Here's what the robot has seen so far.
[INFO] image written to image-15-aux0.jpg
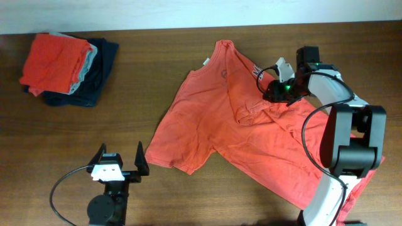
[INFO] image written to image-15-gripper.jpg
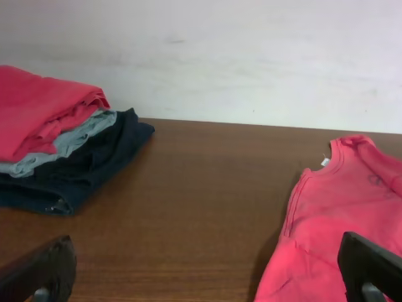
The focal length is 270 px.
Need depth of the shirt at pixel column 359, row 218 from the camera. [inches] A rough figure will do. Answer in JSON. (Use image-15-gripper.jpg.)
{"answer_in": 14}

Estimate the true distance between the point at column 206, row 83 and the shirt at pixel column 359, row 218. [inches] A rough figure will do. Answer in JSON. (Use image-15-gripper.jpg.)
{"answer_in": 15}

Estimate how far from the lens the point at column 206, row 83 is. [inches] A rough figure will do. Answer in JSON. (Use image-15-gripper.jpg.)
{"answer_in": 23}

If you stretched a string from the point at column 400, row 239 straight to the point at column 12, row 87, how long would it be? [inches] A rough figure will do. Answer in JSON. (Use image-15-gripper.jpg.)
{"answer_in": 22}

